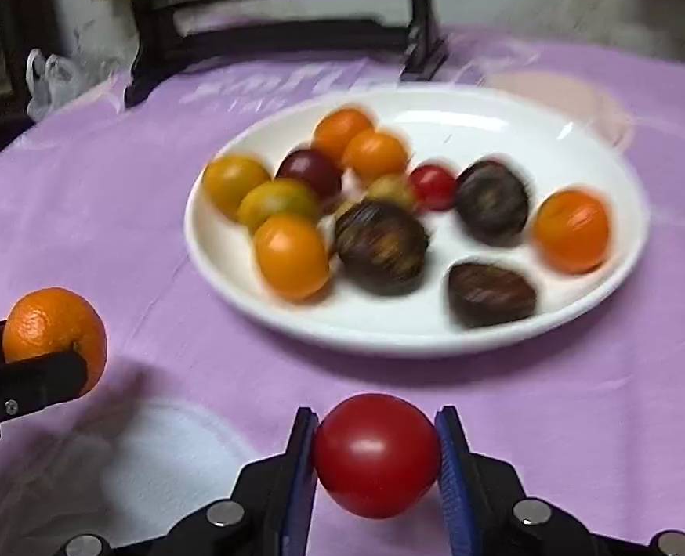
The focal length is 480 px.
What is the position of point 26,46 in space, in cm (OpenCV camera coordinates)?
(-101.0, -73.6, 115.3)

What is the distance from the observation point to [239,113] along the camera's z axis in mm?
411

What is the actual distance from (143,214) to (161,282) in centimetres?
8.1

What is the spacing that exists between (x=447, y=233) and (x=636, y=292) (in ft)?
0.348

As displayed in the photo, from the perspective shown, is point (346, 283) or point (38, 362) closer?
point (38, 362)

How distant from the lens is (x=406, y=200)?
25.4cm

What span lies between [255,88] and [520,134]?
10.79 inches

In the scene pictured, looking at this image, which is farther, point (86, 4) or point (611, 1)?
point (86, 4)

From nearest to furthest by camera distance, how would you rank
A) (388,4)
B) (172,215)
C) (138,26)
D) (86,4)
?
1. (172,215)
2. (138,26)
3. (388,4)
4. (86,4)

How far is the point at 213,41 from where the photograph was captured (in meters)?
0.513

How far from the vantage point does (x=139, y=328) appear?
0.238m

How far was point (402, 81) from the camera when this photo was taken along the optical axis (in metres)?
0.404

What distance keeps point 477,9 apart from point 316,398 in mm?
1009

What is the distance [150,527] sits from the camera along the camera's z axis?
160 millimetres

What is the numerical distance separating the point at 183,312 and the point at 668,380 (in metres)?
0.236

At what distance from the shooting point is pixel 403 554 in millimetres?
144

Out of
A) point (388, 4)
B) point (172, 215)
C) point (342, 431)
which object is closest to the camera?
point (342, 431)

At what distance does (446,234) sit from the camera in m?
0.256

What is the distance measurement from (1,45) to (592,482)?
1774 mm

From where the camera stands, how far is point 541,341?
0.663 feet

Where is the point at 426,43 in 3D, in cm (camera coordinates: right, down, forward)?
(7.7, -22.8, 42.3)

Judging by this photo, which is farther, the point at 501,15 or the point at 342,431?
the point at 501,15

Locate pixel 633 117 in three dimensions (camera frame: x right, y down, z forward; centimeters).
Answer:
(23.7, -13.7, 33.0)
